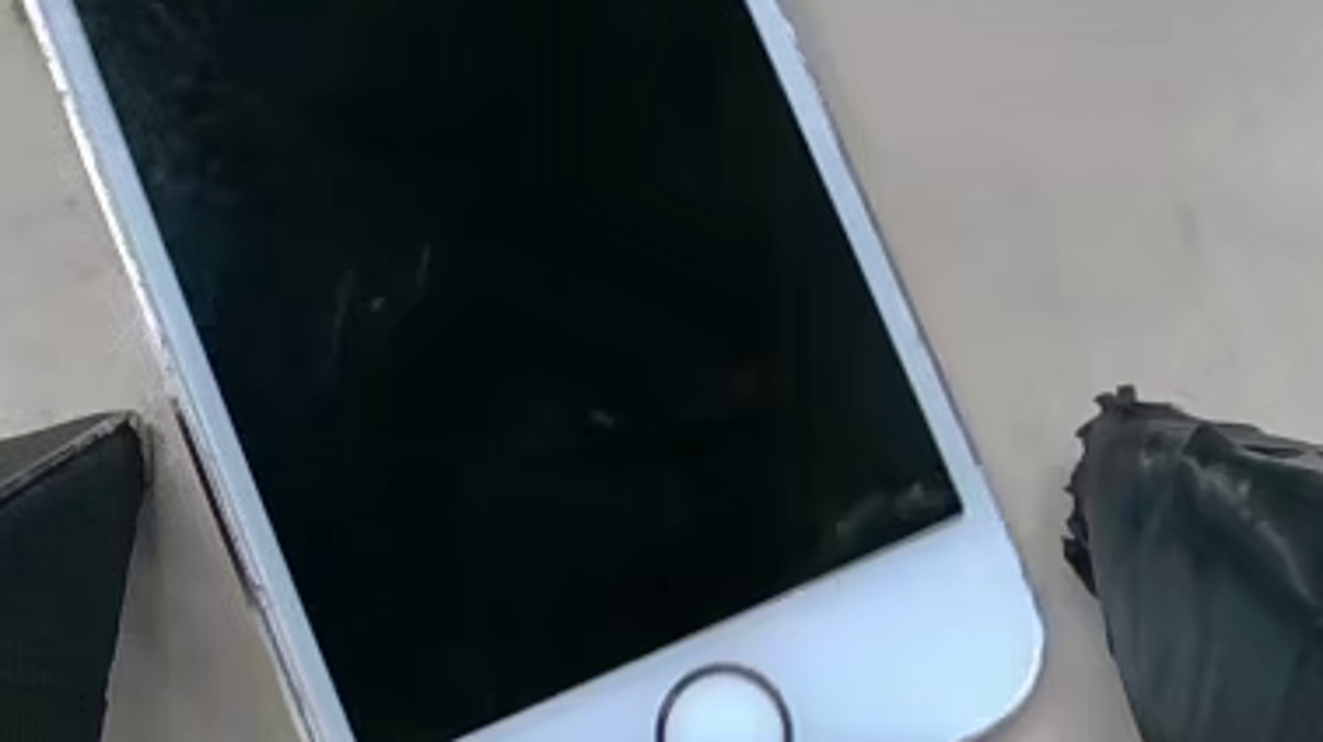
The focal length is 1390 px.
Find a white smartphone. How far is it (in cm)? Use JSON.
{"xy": [614, 526], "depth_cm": 9.9}
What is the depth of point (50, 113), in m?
0.105
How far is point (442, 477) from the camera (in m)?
0.098
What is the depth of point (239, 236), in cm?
9.8
